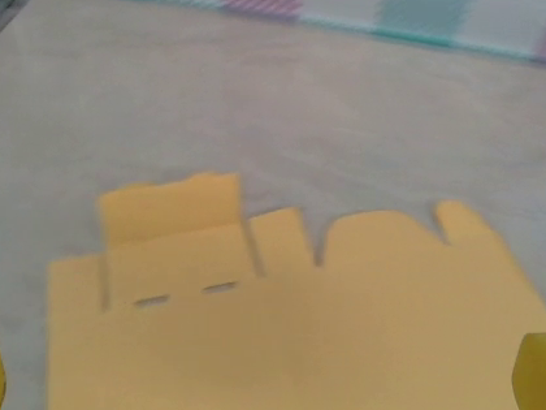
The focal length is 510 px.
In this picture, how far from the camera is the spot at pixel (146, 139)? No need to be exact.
0.42 meters.
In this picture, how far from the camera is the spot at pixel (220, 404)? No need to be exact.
0.30 meters.
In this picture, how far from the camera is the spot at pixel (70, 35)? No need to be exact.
0.49 meters.
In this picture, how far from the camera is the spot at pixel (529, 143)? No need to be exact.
0.46 meters.
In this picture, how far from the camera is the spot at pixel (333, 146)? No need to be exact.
0.43 meters.
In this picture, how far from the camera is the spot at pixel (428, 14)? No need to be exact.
0.54 meters.
